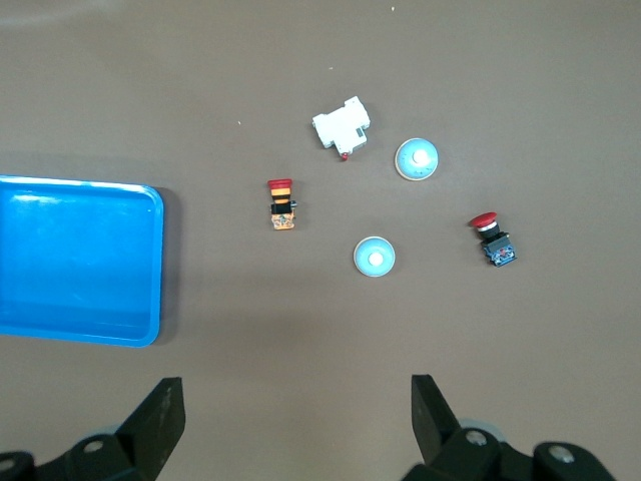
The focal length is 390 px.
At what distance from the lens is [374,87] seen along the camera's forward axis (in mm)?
598

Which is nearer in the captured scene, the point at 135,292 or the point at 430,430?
the point at 430,430

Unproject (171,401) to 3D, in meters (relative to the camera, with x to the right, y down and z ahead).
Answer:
(-0.054, 0.057, 0.137)

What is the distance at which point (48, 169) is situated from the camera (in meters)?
0.646

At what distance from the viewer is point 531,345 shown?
0.610m

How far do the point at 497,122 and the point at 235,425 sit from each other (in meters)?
0.649

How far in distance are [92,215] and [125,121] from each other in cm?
16.6

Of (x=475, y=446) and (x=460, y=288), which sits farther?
(x=460, y=288)

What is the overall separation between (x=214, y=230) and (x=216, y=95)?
8.52 inches

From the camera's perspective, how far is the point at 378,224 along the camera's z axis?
61.4 cm

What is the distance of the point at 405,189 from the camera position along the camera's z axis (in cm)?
60.7

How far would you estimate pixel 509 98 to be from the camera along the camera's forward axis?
23.02 inches

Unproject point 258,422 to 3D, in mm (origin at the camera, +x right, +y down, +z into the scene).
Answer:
(-108, 305, 653)

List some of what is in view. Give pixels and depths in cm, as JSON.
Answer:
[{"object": "red-capped push button", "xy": [492, 241], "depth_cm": 57.6}]

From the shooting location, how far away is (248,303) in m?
0.638

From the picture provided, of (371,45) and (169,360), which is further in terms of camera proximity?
(169,360)

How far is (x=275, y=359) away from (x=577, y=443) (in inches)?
19.84

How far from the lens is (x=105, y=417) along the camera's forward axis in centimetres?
67.2
